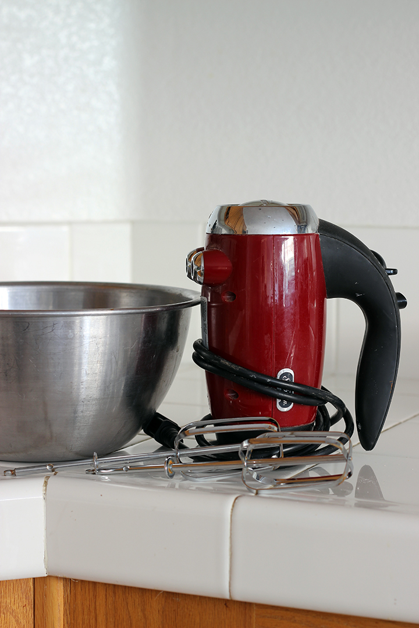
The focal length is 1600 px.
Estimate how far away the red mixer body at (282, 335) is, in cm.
121.4
